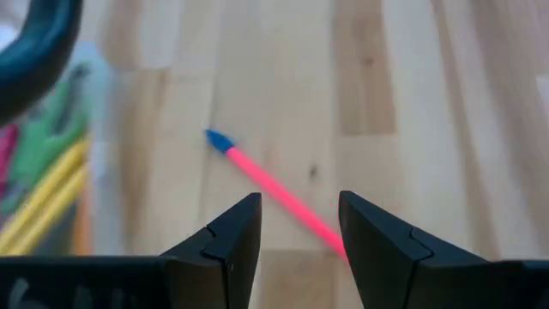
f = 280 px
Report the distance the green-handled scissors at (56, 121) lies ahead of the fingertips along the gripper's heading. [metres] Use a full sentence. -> The axial distance from the jaws to the green-handled scissors at (56, 121) is 0.099 metres.
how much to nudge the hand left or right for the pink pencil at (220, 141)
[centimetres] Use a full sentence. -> I need to move sideways to line up with the pink pencil at (220, 141), and the move is 4.9 centimetres left.
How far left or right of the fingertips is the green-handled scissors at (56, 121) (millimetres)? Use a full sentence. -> Seen from the wrist camera, the green-handled scissors at (56, 121) is offset from the fingertips by 170 millimetres left.
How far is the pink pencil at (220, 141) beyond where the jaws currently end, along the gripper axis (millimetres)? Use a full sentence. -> Looking down the gripper's axis, the fingertips are behind the pink pencil at (220, 141) by 88 millimetres.
